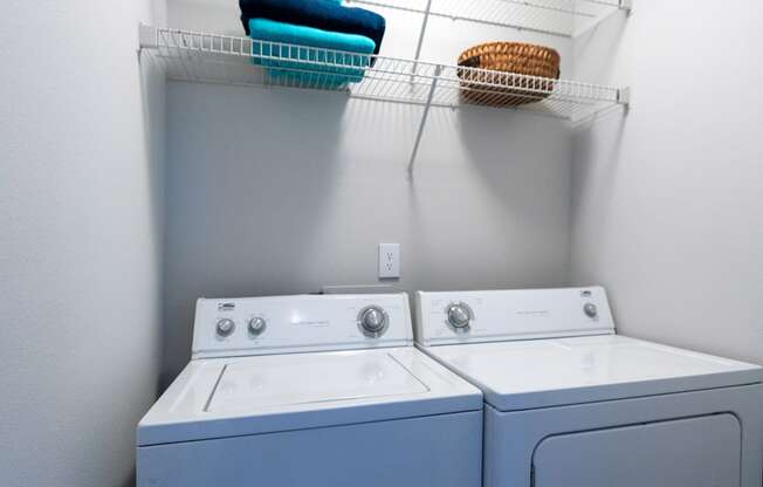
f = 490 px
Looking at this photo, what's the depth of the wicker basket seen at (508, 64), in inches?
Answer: 59.8 inches.
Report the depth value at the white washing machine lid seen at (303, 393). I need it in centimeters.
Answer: It's 102.0 centimeters away.
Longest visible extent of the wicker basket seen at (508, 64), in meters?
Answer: Roughly 0.313 meters.
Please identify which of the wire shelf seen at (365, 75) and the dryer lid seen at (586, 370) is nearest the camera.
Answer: The nearer one is the dryer lid.
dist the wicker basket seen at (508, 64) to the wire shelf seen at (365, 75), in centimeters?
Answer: 44.1 centimeters or so.
